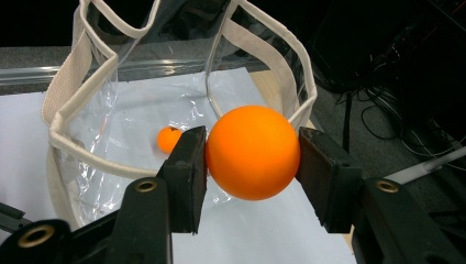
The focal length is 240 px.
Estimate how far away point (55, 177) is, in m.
0.16
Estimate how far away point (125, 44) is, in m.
0.25
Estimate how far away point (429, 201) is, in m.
1.29
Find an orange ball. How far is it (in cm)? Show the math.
Location: (168, 135)
Edge pixels: (161, 149), (173, 128)
Span in the image = √((173 - 161)² + (149 - 128)²) = 24 px
Real span ≈ 3.6 cm
Depth = focal length · real span / span in the image = 240 · 3.6 / 24 = 36.0 cm
